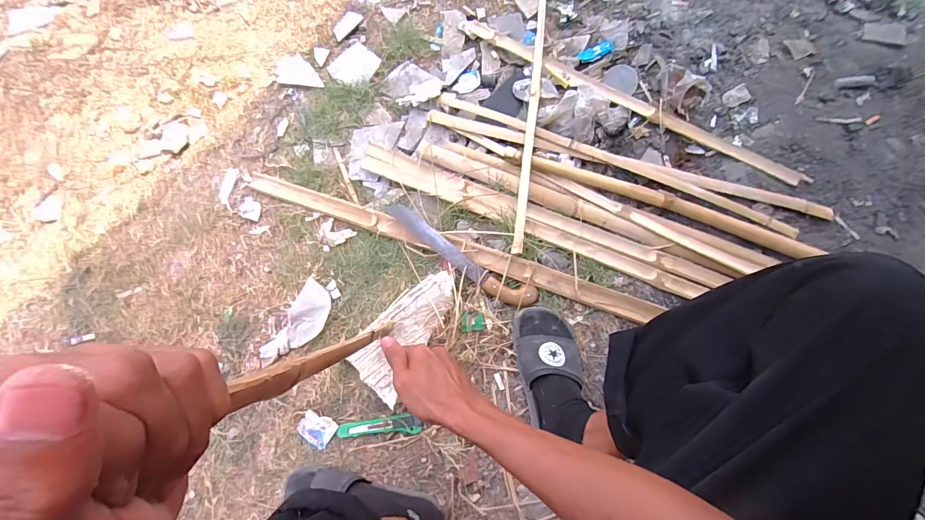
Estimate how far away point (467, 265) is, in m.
0.74
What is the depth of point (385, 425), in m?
0.67
